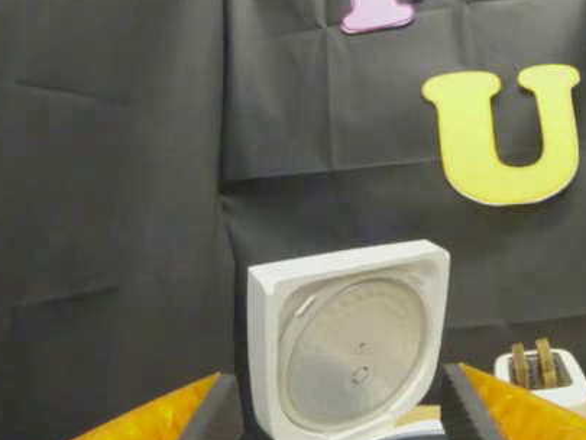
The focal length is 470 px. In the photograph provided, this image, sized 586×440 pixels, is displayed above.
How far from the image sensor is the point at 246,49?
1131mm

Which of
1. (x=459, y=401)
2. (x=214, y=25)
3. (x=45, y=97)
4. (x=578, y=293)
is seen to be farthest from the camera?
(x=214, y=25)

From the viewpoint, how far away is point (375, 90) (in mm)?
997

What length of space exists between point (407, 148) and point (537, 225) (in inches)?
13.35

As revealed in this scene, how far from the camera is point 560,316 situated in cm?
84.1

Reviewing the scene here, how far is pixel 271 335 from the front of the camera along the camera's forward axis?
1.374 ft

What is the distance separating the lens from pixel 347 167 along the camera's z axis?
1.01m

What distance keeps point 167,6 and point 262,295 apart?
931 millimetres

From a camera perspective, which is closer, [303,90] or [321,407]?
[321,407]

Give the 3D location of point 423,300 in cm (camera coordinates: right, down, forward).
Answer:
(14.8, 10.8, 51.3)

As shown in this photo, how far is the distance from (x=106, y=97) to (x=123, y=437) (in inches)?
34.39

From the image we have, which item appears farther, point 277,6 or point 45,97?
point 277,6

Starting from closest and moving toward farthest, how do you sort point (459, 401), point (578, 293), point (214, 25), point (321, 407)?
point (459, 401) → point (321, 407) → point (578, 293) → point (214, 25)

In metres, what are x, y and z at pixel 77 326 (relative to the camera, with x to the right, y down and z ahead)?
(-0.389, 0.224, 0.754)

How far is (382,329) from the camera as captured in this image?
0.50 m

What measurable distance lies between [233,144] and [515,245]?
71.0 centimetres

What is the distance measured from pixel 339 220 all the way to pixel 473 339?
421 mm

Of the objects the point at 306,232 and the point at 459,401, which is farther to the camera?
the point at 306,232

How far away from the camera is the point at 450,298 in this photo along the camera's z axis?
93.0 cm

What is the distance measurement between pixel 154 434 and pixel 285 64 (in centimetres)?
109.8

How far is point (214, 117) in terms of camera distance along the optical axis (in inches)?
45.48

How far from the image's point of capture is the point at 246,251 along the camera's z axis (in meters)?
1.09

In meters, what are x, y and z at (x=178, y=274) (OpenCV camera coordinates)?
(-0.254, 0.140, 1.001)
